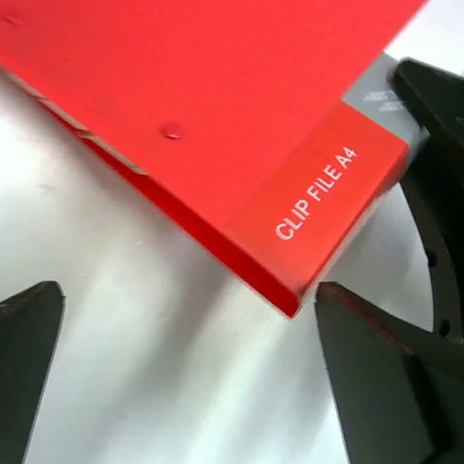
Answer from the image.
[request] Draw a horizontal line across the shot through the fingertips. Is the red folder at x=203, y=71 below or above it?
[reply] above
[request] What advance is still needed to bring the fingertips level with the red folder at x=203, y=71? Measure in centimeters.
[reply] 7.5
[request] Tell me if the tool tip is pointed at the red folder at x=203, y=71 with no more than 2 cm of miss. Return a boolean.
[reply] false
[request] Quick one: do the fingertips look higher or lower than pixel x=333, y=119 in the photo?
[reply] lower
